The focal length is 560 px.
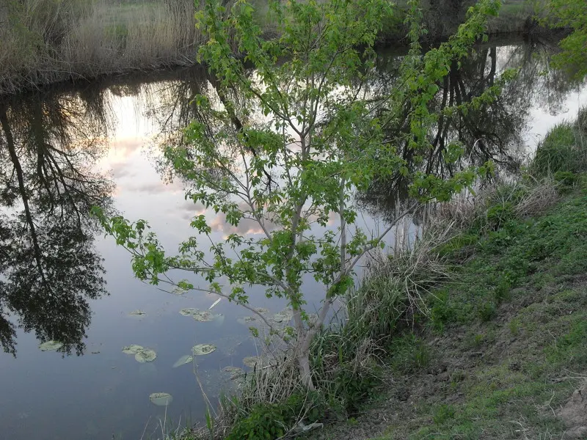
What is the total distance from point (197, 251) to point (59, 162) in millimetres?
10619

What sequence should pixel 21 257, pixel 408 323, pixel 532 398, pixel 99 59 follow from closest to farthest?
pixel 532 398
pixel 408 323
pixel 21 257
pixel 99 59

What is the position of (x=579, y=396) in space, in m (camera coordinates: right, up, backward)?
(1.93, -1.19, -3.75)

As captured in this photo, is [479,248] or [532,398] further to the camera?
[479,248]

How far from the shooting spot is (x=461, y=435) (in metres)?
3.80

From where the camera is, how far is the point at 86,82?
22.8 metres

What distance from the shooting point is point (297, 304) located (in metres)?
5.64

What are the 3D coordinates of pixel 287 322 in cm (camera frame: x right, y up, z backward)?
(-8, -139, -754)

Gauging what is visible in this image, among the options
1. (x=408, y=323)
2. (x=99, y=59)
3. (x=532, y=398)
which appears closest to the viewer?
(x=532, y=398)

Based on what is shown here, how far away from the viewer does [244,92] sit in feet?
17.8

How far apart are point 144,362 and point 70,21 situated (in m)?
18.9

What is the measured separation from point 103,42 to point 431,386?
21.7m

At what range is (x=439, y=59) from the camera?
493 cm

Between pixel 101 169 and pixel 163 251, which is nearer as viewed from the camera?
pixel 163 251

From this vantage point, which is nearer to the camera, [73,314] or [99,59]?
[73,314]

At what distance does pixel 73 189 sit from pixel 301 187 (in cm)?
1015

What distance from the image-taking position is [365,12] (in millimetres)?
5328

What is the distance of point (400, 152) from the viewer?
44.3 ft

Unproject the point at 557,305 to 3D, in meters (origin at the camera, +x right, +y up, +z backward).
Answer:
(2.62, -0.85, -5.52)

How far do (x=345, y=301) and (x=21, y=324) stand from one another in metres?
4.85

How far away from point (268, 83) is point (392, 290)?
10.2ft

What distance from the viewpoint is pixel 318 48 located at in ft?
17.7

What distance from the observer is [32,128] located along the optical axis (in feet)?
56.9
